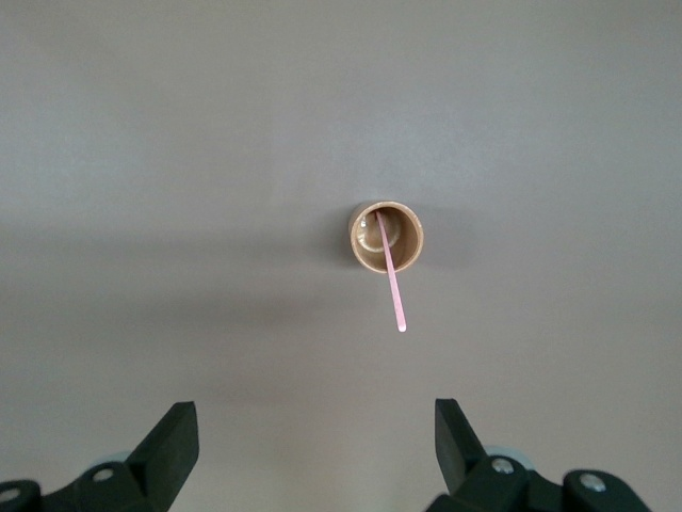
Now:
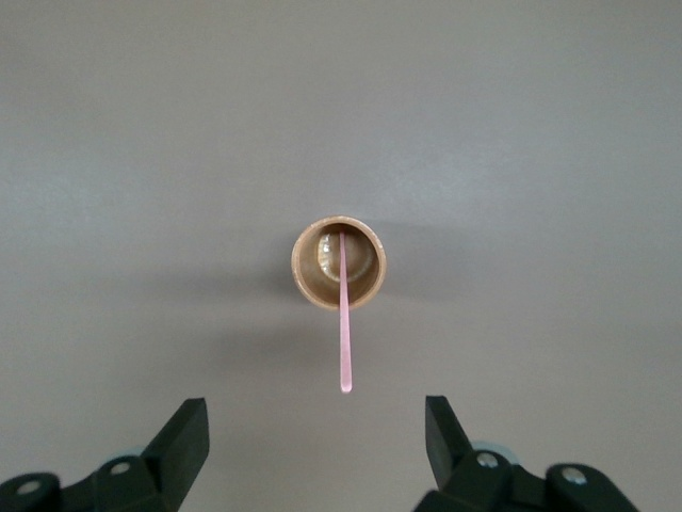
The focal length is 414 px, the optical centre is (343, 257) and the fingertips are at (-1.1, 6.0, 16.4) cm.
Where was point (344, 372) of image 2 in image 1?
[399, 318]
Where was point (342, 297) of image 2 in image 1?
[388, 263]
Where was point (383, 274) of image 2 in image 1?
[421, 247]
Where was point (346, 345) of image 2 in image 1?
[397, 298]
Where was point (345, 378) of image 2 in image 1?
[400, 321]
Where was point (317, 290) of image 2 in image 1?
[367, 258]
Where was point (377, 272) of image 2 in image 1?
[415, 245]
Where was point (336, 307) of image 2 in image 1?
[384, 271]
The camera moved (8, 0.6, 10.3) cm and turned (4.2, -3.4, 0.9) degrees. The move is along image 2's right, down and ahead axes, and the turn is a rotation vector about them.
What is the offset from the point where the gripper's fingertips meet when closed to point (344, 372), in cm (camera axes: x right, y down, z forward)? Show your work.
In image 1: (399, 318)
Lens distortion: small
Corrected for the turn = (399, 318) rotated by (-4.2, 3.4, -0.9) degrees = (426, 349)
Disparity in x = 426 − 344 = 82 px
Pixels from centre = 426 − 343 = 83 px
Depth = (focal length × move right − pixels from centre × move ahead) ÷ disparity = (414 × 8 − 83 × 10.3) ÷ 82 = (3312 − 854.9) ÷ 82 = 2457.1 ÷ 82 = 30.0 cm
Right of the camera = (x − centre x) × depth ÷ focal length = (344 − 343) × 30.0 ÷ 414 = 0.1 cm
Down from the camera = (y − centre y) × depth ÷ focal length = (372 − 257) × 30.0 ÷ 414 = 8.3 cm
From the fingertips = (right, down, depth) − fingertips = (0.1, 8.3, 30.0) − (-1.1, 6.0, 16.4) = (1.2, 2.3, 13.6) cm
Between the fingers? no
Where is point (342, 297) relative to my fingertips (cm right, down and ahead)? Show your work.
In image 1: (388, 263)
Lens distortion: small
Corrected for the turn = (388, 263) rotated by (-4.2, 3.4, -0.9) degrees = (414, 293)
Disparity in x = 414 − 342 = 72 px
Pixels from centre = 414 − 343 = 71 px
Depth = (focal length × move right − pixels from centre × move ahead) ÷ disparity = (414 × 8 − 71 × 10.3) ÷ 72 = (3312 − 731.3) ÷ 72 = 2580.7 ÷ 72 = 35.8 cm
Right of the camera = (x − centre x) × depth ÷ focal length = (342 − 343) × 35.8 ÷ 414 = -0.1 cm
Down from the camera = (y − centre y) × depth ÷ focal length = (297 − 257) × 35.8 ÷ 414 = 3.5 cm
From the fingertips = (right, down, depth) − fingertips = (-0.1, 3.5, 35.8) − (-1.1, 6.0, 16.4) = (1.0, -2.5, 19.4) cm
Between the fingers? no
